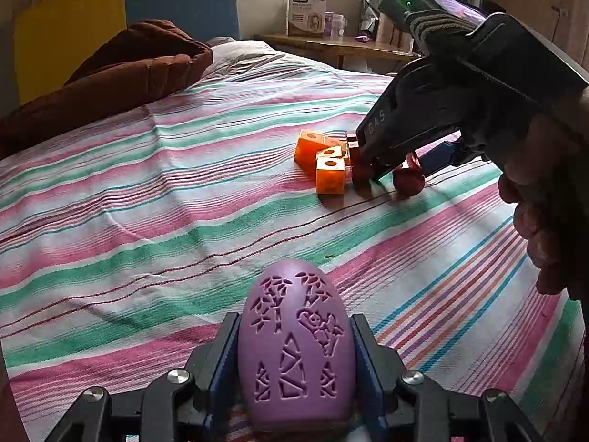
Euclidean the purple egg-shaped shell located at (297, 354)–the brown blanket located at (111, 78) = 16 inches
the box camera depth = 35 inches
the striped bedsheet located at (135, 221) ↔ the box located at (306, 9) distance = 46 inches
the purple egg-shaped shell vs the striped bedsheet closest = The purple egg-shaped shell
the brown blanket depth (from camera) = 11 inches
